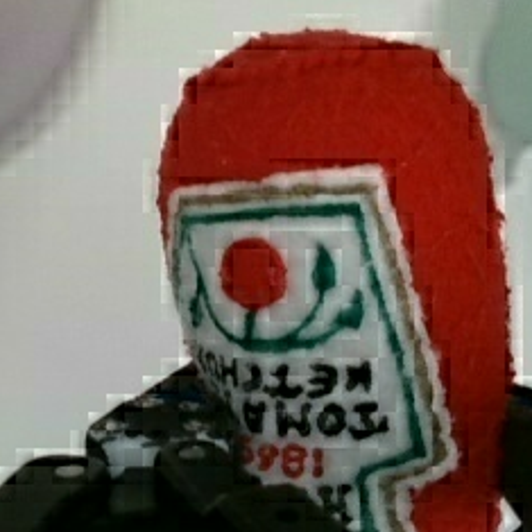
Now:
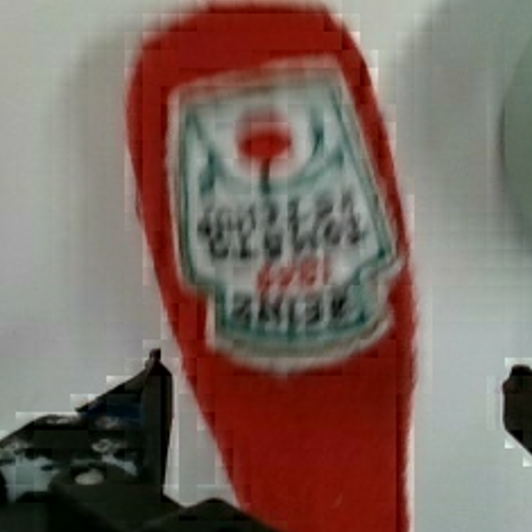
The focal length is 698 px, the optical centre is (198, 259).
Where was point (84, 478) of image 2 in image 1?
on the gripper
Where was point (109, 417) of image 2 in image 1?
on the gripper
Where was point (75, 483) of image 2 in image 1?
on the gripper
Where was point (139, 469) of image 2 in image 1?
on the gripper
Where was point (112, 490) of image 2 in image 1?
on the gripper
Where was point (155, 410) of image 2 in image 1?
on the gripper
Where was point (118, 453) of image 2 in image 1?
on the gripper
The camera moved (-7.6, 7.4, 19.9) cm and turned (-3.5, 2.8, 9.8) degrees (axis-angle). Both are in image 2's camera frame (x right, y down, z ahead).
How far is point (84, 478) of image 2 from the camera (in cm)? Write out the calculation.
Match in image 1: it moves with the camera, so can't triangulate
Depth by eye ≈ 10.1 cm
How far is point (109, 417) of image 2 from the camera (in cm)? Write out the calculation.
Match in image 1: it moves with the camera, so can't triangulate
Depth by eye ≈ 12.5 cm
